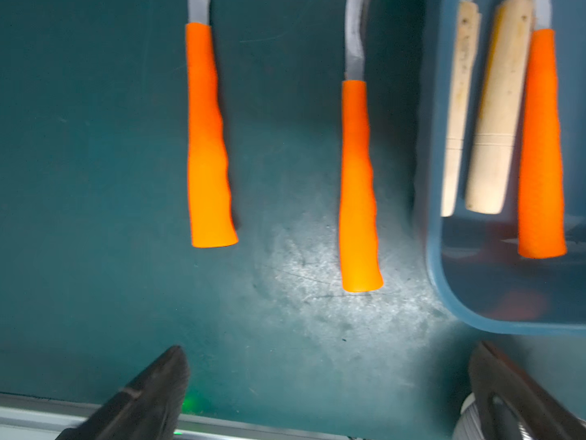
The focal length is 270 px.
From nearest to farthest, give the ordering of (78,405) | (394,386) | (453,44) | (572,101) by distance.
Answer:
(453,44) → (572,101) → (394,386) → (78,405)

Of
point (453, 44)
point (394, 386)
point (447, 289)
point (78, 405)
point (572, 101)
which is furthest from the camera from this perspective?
point (78, 405)

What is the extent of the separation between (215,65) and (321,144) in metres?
0.092

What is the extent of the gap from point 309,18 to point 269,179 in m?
0.109

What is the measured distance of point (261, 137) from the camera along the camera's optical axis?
208mm

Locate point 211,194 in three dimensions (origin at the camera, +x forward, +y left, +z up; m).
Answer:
(0.200, 0.057, 0.017)

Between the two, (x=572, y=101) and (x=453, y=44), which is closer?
(x=453, y=44)

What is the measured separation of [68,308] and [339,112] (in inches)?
10.79

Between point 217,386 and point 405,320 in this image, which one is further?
point 217,386

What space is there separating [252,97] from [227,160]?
1.86 inches

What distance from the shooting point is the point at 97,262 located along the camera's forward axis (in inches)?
9.56

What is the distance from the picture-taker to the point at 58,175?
230mm

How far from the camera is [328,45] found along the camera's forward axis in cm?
18.9

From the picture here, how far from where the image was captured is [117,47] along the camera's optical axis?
205 millimetres

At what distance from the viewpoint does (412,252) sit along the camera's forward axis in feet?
0.703

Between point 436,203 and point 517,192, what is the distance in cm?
11.2

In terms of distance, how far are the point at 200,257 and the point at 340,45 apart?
0.608ft

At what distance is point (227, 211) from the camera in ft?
0.673

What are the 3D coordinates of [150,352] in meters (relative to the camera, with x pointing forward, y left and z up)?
(0.257, 0.124, -0.109)

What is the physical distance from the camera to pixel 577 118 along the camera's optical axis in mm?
177

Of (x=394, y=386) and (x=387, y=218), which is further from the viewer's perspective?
(x=394, y=386)

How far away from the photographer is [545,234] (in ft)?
0.573

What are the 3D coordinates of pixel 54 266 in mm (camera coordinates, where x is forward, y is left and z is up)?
(247, 196, -36)
